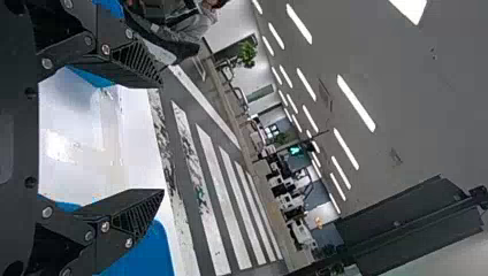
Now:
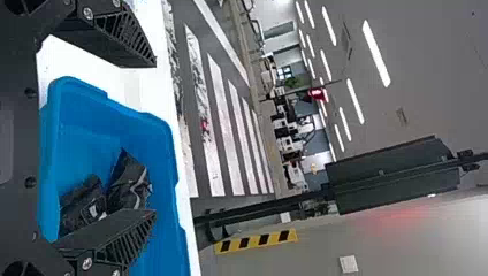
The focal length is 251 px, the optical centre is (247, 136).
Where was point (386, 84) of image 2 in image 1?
[371, 129]
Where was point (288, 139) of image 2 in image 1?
[287, 196]
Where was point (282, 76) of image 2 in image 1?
[270, 134]
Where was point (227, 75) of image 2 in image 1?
[217, 142]
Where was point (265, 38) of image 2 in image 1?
[248, 102]
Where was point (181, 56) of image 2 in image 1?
[170, 131]
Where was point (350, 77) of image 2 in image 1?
[335, 126]
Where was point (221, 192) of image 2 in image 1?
[226, 269]
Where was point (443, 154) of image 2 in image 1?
[455, 194]
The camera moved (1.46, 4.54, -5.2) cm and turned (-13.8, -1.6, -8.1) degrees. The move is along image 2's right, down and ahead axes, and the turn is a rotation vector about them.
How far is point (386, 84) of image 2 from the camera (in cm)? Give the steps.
Match in image 1: (371, 129)
Lens distortion: small
Corrected for the turn = (371, 129) rotated by (13.8, 1.6, 8.1) degrees = (388, 86)
Disparity in x = 388 - 386 = 2 px, too small to triangulate
Depth ~ 426.8 cm
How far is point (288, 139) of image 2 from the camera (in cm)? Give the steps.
Match in image 1: (287, 196)
Lens distortion: small
Corrected for the turn = (287, 196) rotated by (13.8, 1.6, 8.1) degrees = (288, 140)
Disparity in y = 140 - 139 = 1 px, too small to triangulate
Depth ~ 953.5 cm
